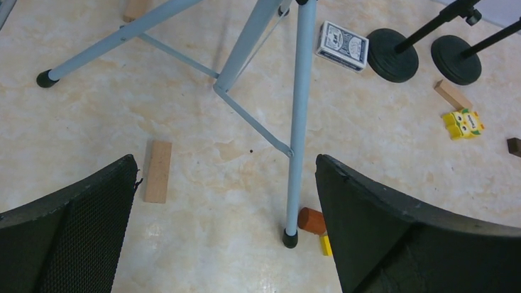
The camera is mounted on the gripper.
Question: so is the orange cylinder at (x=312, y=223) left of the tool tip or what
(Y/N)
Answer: N.

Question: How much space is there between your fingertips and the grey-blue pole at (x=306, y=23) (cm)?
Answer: 13.9

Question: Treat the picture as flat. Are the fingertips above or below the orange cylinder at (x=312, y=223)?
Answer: Above.

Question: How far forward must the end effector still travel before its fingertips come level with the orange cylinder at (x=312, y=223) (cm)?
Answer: 7.3

